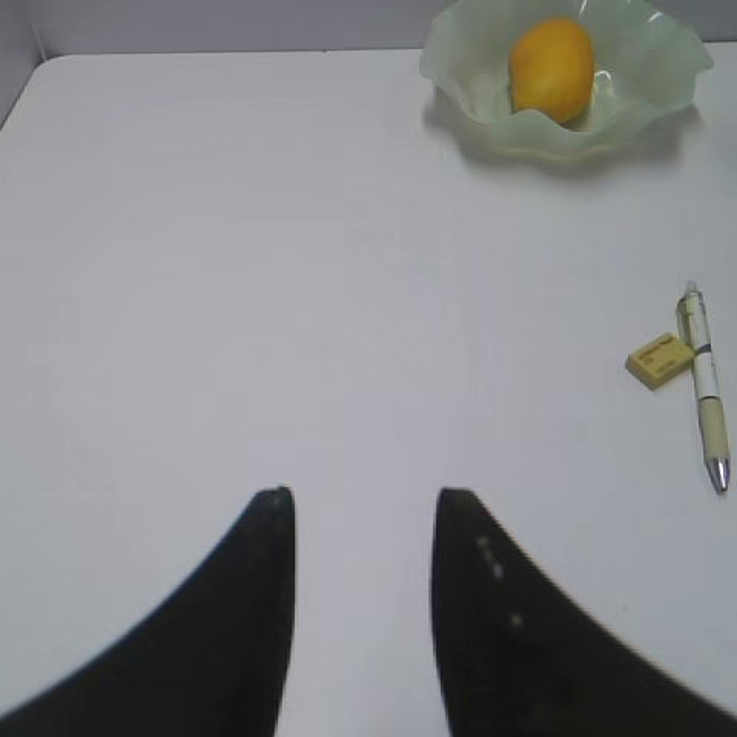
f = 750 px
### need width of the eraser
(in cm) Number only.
2.2

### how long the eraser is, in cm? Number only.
3.4

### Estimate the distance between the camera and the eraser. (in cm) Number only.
42.6

